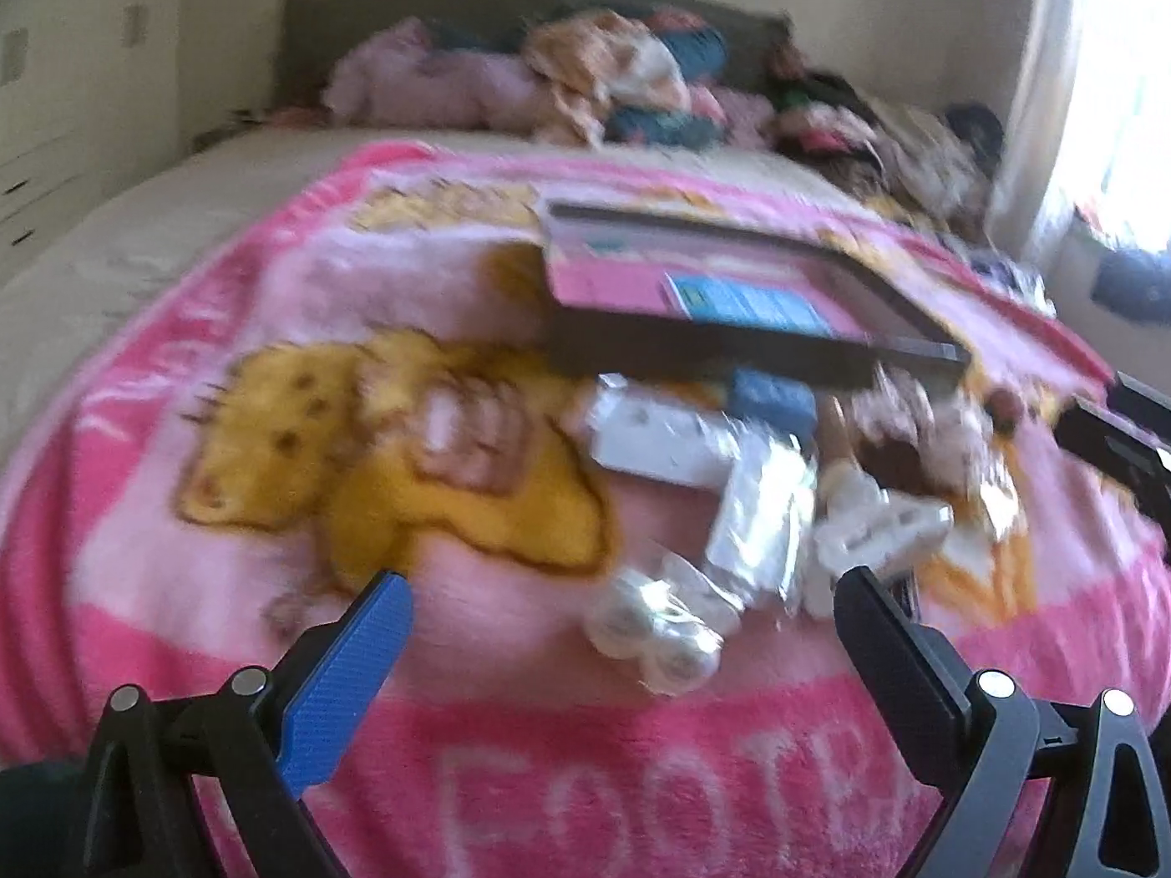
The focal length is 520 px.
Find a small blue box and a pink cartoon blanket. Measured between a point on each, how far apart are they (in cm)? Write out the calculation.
Small blue box: at (777, 401), depth: about 23.8 cm
Pink cartoon blanket: at (345, 401), depth: about 21.9 cm
Difference across the image: about 20.5 cm
Depth difference = 23.8 - 21.9 = 1.9 cm
Distance = sqrt(difference across the image^2 + depth difference^2) = sqrt(20.5^2 + 1.9^2) = 20.6 cm
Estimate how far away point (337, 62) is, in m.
1.414
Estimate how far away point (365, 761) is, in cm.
11.9
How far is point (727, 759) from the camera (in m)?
0.137
